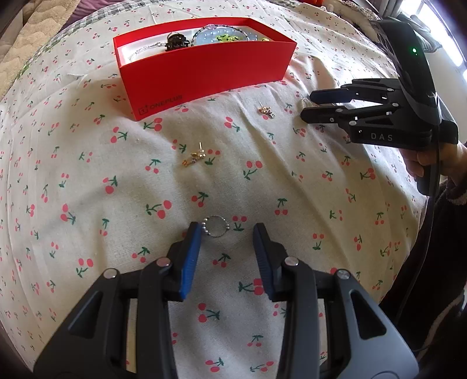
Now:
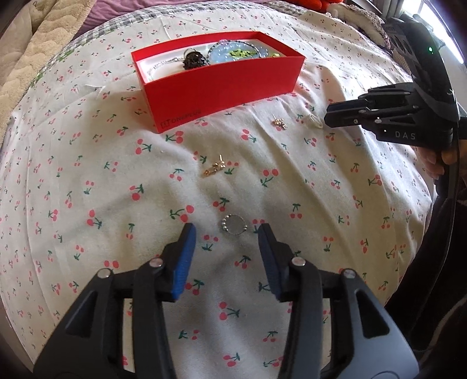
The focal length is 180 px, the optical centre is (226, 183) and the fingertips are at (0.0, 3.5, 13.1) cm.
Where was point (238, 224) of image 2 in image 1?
[217, 221]
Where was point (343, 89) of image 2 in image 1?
[335, 81]
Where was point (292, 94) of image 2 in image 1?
[282, 82]
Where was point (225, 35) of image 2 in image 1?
[213, 20]
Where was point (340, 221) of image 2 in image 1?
[332, 217]
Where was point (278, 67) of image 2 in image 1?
[267, 52]
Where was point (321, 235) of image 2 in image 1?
[310, 232]
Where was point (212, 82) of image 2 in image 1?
[194, 65]
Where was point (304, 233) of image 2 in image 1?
[290, 230]
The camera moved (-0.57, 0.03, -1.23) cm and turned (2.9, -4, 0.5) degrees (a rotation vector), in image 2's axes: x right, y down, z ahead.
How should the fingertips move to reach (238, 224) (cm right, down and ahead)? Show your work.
In image 1: (217, 221)
Lens distortion: small
Corrected for the turn = (217, 221) rotated by (-2.9, 4, -0.5) degrees = (230, 231)
Shift in x = 230 - 238 = -8 px, too small to triangulate
Estimated depth ≈ 12.9 cm
Right of the camera = (x - centre x) * depth / focal length = (238 - 226) * 12.9 / 180 = 0.9 cm
Down from the camera = (y - centre y) * depth / focal length = (224 - 183) * 12.9 / 180 = 2.9 cm
Offset = (right, down, depth) - fingertips = (0.9, 2.9, 12.9) - (0.0, 3.5, 13.1) = (0.9, -0.6, -0.2) cm
Between the fingers? yes
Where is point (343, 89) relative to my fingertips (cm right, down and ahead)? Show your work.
In image 1: (335, 81)
Lens distortion: too large to triangulate
Estimated depth ≈ 19.8 cm
Right of the camera ≈ 17.5 cm
Down from the camera ≈ -14.1 cm
Offset = (right, down, depth) - fingertips = (17.5, -14.1, 19.8) - (0.0, 3.5, 13.1) = (17.5, -17.6, 6.7) cm
Between the fingers? no
